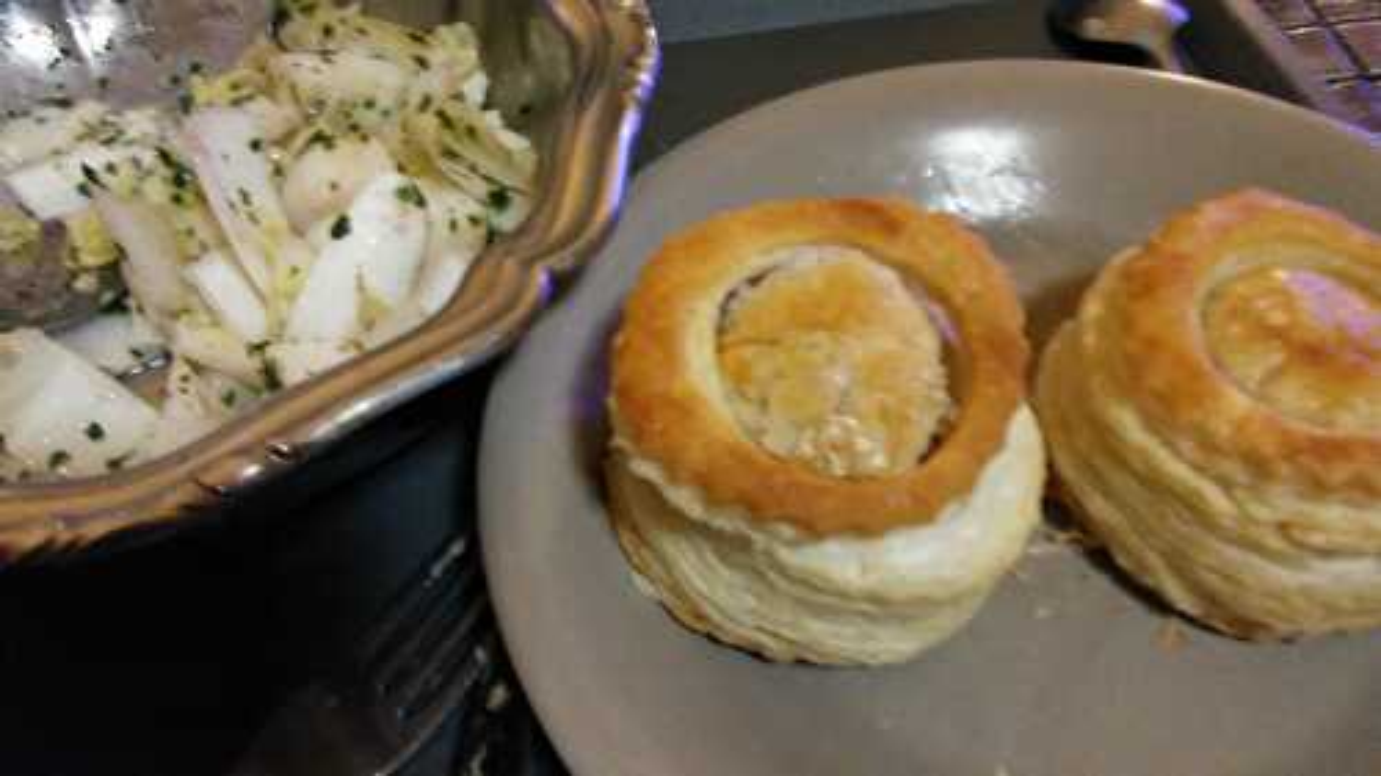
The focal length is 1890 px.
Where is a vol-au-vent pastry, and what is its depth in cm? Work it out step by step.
Position in the image: (821, 432)
Edges: (821, 205), (827, 658)
Size in the image = sqrt((827 - 821)^2 + (658 - 205)^2) = 453 px
True size: about 8.7 cm
Depth = focal length * true size / size in the image = 1890 * 8.7 / 453 = 36.3 cm
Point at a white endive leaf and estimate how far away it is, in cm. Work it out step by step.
Position in the image: (244, 194)
Edges: (205, 109), (280, 277)
Size in the image = sqrt((280 - 205)^2 + (277 - 109)^2) = 184 px
True size: about 4.1 cm
Depth = focal length * true size / size in the image = 1890 * 4.1 / 184 = 42.1 cm
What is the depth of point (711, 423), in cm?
35.3
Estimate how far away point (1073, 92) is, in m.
0.454
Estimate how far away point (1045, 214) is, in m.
0.445
